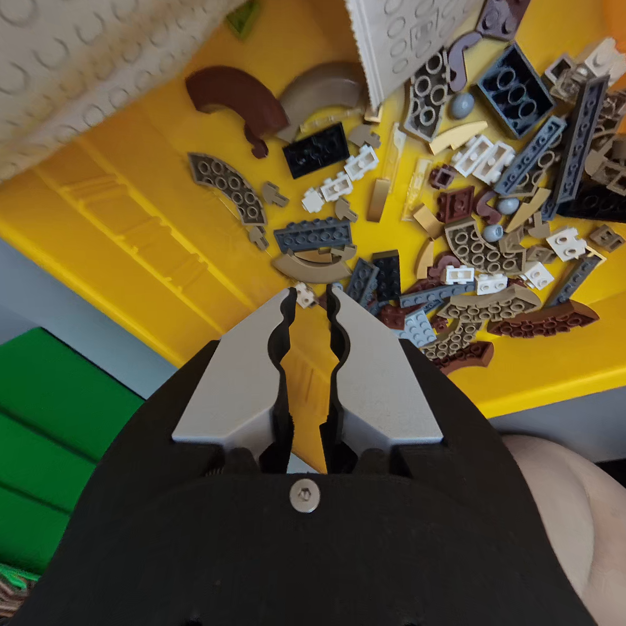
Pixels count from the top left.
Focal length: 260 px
How far is pixel x=522, y=199 from me, looking through this camera? Report lengths in centimetres. Tell me briefly. -> Somewhere near 14.2 centimetres.
Guess how far pixel x=578, y=484 is from the lens. Report lengths in centimetres. Tell me briefly. -> Roughly 20.5 centimetres from the viewpoint.
Need depth of pixel x=159, y=378 from the camera. Report lengths in centimetres. Tell me briefly. -> About 19.7 centimetres.
Check which of pixel x=492, y=62 and pixel x=1, y=434 is farther from the camera. Tell me briefly. -> Farther: pixel x=1, y=434
Can you tell me which is farther away, pixel x=593, y=175 or pixel x=619, y=67? Answer in a sentence. -> That's pixel x=593, y=175.
Distance between pixel x=578, y=484 and pixel x=159, y=378 please
Report lengths in centimetres. Tell me briefly. -> 33.3 centimetres
